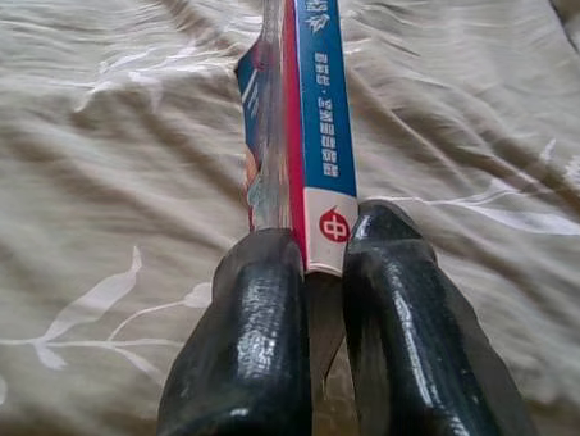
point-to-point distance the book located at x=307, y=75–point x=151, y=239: 22.0 centimeters
